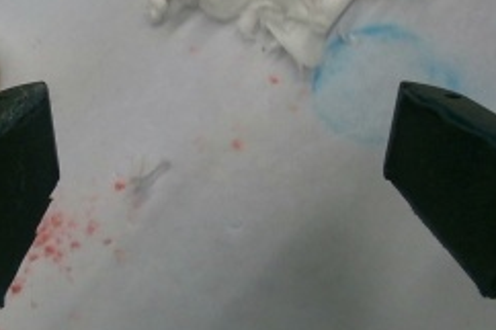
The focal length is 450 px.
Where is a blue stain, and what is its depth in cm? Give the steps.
Pixel: (378, 56)
Endpoints: (319, 118), (426, 41)
Span in pixels = √((426 - 319)² + (118 - 41)²) = 132 px
Actual span ≈ 4.6 cm
Distance = focal length × actual span / span in pixels = 450 × 4.6 / 132 = 15.7 cm
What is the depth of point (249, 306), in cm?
12.8
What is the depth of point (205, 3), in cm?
19.7
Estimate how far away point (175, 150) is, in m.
0.165
